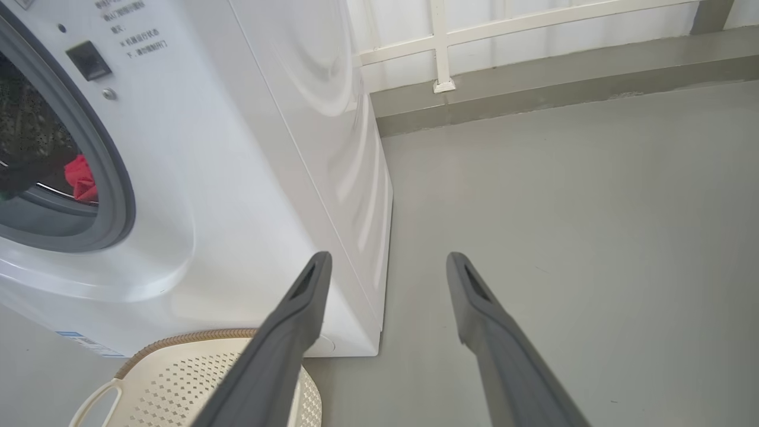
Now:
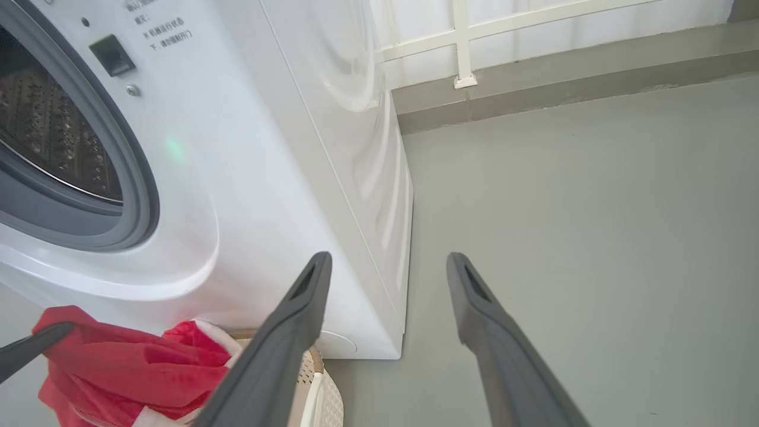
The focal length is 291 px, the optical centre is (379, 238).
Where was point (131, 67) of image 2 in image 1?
[108, 72]
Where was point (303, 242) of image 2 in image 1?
[279, 244]
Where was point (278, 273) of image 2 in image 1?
[255, 272]
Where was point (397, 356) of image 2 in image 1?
[374, 353]
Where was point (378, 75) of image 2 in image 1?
[356, 78]
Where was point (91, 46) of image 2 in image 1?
[68, 51]
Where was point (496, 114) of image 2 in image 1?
[474, 118]
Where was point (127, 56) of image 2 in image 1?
[104, 62]
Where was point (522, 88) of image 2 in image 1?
[498, 94]
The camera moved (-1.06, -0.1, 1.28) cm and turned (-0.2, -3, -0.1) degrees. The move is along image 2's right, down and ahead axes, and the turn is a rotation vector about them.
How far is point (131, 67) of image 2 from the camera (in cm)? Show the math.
Same point in image 1: (108, 72)
Lens distortion: too large to triangulate
Estimated depth ≈ 18.7 cm
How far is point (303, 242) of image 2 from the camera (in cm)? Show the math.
Same point in image 1: (279, 244)
Lens distortion: small
Corrected for the turn = (279, 244) rotated by (0.2, 3, 0.1) degrees = (296, 243)
Parallax in x = 296 - 303 = -7 px, too small to triangulate
Estimated depth ≈ 26.8 cm
